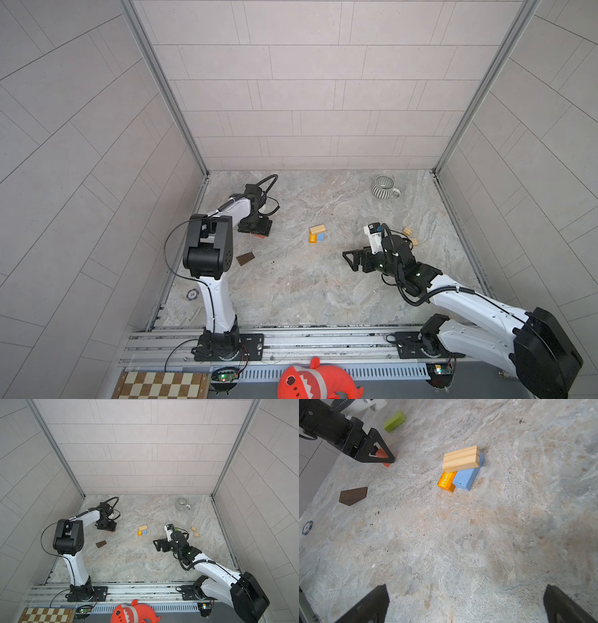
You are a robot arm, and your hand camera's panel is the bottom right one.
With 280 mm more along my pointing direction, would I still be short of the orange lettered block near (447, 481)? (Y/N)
N
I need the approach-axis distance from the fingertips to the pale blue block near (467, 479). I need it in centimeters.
Something like 17.8 cm.
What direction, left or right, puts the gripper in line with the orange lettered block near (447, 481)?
Easy: left.
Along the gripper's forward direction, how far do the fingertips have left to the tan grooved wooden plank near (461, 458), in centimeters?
About 19.1 cm.
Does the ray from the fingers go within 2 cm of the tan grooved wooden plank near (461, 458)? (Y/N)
N
